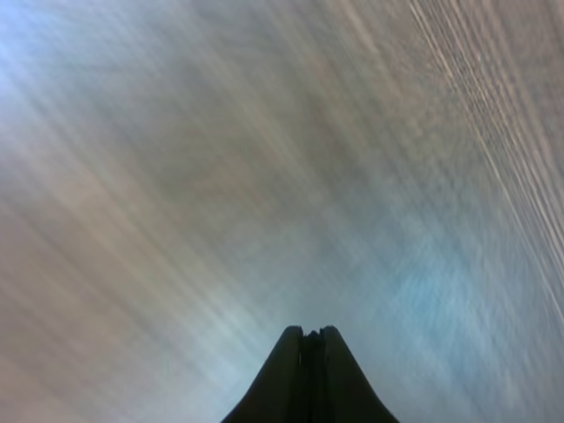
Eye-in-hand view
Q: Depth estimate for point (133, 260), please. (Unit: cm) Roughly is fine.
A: 13 centimetres
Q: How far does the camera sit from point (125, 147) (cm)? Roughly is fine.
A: 11 centimetres
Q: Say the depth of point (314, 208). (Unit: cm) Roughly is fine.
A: 12 centimetres
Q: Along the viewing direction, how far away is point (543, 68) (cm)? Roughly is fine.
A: 10 centimetres
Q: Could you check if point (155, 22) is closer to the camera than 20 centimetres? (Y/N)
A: Y
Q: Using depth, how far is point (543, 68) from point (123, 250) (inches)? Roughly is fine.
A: 5 inches
